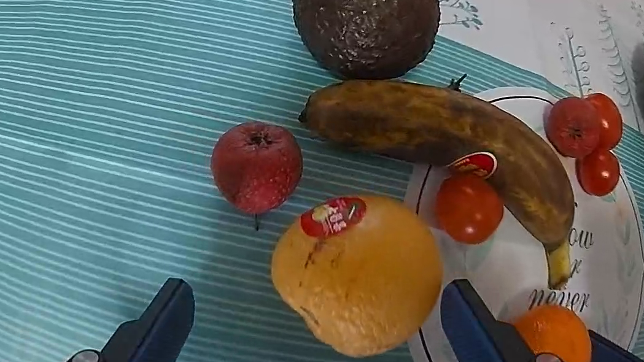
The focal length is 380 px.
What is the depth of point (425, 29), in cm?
13.5
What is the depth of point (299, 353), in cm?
13.7
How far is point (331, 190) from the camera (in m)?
0.157
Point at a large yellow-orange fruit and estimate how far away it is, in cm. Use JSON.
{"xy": [357, 267], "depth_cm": 10.1}
